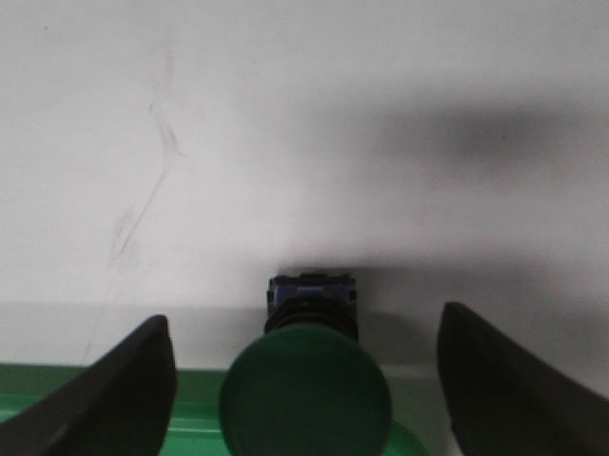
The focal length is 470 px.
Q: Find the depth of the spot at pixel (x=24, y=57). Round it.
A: 0.18m
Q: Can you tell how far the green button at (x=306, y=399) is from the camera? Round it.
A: 0.10m
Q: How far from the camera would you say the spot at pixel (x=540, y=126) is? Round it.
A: 0.17m
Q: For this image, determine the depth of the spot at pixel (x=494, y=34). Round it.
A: 0.17m
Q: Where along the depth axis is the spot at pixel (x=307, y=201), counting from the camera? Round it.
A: 0.18m
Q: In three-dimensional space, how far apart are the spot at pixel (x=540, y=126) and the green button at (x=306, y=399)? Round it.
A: 0.13m
